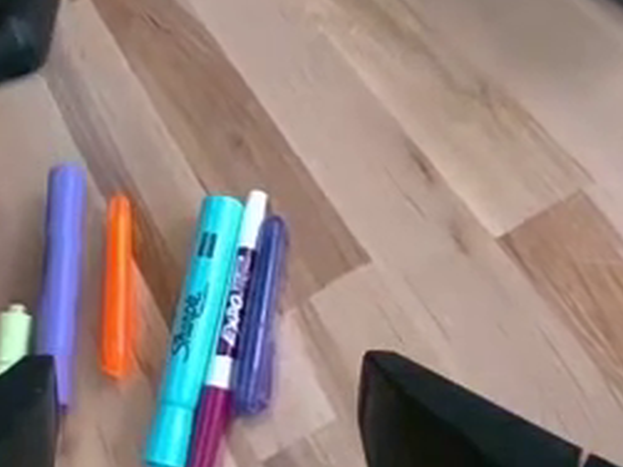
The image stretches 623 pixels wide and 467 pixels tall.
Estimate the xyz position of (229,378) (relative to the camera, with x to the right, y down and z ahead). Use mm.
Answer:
(-33, 58, 321)

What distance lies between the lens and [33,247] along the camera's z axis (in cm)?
37.8

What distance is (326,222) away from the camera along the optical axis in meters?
0.355

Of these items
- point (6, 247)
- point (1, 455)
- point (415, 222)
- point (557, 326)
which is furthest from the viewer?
point (6, 247)

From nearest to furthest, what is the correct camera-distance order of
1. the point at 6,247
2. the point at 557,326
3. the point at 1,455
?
the point at 1,455 → the point at 557,326 → the point at 6,247

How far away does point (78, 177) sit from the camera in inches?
14.86

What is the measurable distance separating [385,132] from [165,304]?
12.3 cm

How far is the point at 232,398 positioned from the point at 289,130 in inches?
5.09

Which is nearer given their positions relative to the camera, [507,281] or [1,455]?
[1,455]

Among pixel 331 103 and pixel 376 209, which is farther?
pixel 331 103

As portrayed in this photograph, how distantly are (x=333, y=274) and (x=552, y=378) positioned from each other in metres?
0.090

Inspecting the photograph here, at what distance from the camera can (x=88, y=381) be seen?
1.119 feet

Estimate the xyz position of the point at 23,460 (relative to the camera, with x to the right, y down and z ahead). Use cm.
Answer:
(-3.0, 2.4, 8.0)

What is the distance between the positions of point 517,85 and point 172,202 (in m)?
0.158

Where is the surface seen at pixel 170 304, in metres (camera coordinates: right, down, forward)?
(-0.063, 0.031, 0.351)

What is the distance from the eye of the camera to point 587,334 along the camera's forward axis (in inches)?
12.47

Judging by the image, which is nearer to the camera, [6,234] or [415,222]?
[415,222]

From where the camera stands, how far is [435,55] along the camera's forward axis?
0.382 meters

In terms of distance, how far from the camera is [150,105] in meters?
0.402

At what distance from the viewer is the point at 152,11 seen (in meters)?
0.430

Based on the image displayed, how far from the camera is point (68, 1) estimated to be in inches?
17.61

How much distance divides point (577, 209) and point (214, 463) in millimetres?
172

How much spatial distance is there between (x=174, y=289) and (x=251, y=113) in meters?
0.094
